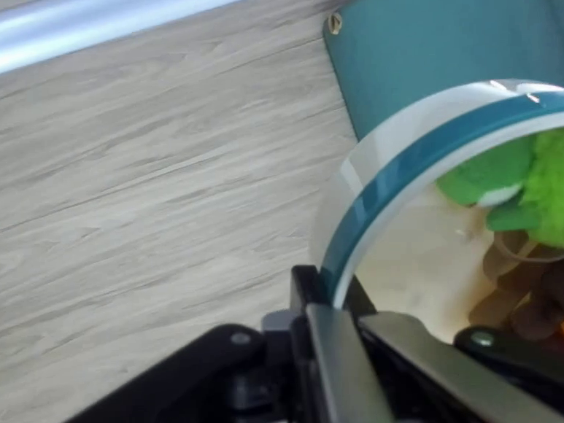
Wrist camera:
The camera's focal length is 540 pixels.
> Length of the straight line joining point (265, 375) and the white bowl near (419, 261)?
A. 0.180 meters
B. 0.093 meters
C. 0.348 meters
B
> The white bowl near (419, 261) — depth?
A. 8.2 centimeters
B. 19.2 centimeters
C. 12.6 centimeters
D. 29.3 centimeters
B
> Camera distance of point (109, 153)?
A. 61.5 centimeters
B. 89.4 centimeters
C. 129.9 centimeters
C
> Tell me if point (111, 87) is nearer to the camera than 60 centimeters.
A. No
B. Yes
A
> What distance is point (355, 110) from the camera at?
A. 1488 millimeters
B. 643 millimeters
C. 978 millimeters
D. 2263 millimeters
A
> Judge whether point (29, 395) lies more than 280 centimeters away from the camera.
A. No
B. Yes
A
